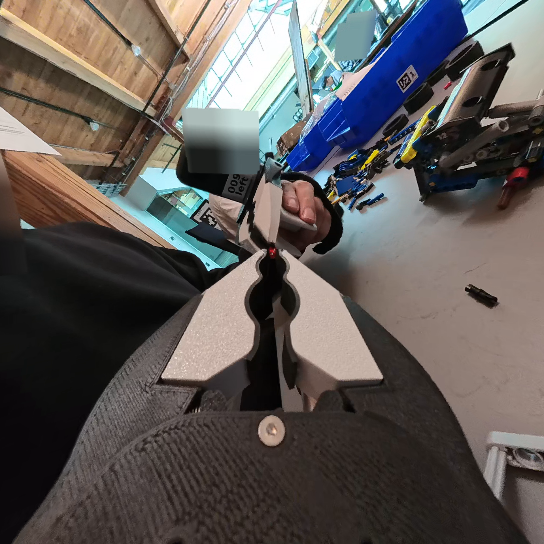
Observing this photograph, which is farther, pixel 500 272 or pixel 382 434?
pixel 500 272

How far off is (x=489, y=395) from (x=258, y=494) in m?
0.119

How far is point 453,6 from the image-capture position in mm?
441

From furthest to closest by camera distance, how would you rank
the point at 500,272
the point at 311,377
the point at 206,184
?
the point at 206,184 → the point at 500,272 → the point at 311,377

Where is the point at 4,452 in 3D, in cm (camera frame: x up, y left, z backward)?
(-11.5, 17.0, -14.5)

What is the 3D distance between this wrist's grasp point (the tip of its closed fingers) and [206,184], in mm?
158

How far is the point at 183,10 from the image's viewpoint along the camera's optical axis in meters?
3.664

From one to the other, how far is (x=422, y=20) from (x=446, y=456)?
708 millimetres

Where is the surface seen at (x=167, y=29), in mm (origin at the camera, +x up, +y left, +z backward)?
(3906, 1690, -3674)

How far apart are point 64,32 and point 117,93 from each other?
0.815 metres

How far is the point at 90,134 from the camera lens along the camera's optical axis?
392.1cm

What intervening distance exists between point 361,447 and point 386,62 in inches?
26.14

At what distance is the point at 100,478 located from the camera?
0.043 m

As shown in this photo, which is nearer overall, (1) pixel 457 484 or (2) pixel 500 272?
(1) pixel 457 484

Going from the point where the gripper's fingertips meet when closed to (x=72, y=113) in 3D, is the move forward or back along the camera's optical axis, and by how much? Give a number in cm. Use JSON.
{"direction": "forward", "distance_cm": 316.4}

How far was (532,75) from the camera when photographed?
222 mm

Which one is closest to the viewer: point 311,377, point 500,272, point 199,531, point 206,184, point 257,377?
point 199,531

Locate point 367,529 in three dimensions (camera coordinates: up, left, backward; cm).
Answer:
(-4.3, -1.6, -3.8)

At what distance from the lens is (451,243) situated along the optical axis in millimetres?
170

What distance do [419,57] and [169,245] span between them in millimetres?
915

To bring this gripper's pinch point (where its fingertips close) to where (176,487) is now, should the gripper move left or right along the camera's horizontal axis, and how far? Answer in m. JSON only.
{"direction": "left", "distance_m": 0.018}

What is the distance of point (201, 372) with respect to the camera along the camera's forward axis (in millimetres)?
65

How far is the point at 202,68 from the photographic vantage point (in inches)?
173.91

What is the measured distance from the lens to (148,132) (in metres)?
4.663

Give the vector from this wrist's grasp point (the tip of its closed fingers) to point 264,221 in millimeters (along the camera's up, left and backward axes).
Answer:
(22, 5, -12)

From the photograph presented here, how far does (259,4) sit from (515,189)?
676.4 centimetres

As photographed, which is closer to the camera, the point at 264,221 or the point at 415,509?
the point at 415,509
